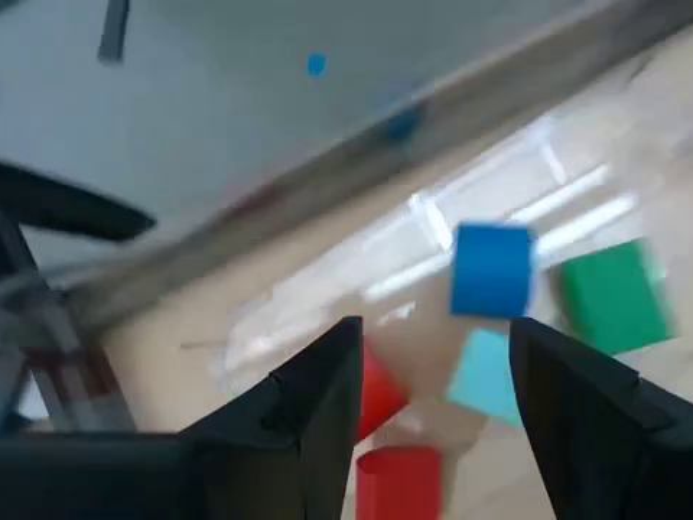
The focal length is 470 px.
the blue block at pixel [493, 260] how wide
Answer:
30mm.
